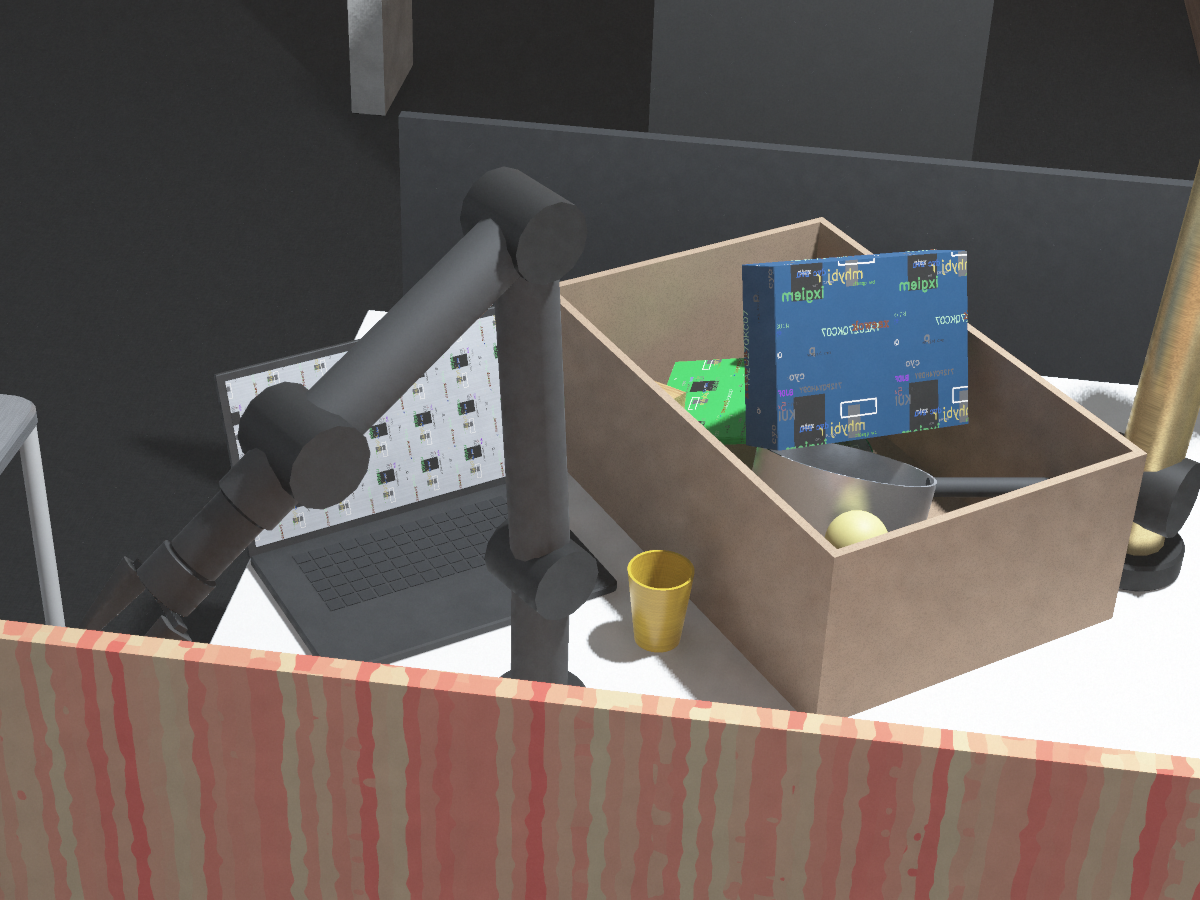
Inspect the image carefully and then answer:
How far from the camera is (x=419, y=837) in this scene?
149.7 cm

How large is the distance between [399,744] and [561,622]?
1.982 feet

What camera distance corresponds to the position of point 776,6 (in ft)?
11.099

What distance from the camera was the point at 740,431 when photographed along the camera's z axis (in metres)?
2.385

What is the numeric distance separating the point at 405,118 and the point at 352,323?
1.171 m

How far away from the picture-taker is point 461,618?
7.396ft

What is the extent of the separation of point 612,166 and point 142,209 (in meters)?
1.811

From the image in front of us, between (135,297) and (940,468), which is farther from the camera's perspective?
(135,297)

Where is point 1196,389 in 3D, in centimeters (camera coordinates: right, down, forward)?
(64.6, -6.6, 225.4)

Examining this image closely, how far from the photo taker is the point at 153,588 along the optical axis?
66.60 inches

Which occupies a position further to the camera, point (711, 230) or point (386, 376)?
point (711, 230)

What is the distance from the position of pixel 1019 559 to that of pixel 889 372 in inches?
10.29

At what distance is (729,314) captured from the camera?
102.60 inches

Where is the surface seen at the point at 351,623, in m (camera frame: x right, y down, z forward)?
(-0.268, 0.187, 2.242)

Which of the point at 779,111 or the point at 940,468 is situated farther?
the point at 779,111

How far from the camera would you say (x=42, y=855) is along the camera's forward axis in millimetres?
1563

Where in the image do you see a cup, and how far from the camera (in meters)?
(659, 598), 2.183 meters

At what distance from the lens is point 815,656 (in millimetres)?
2098
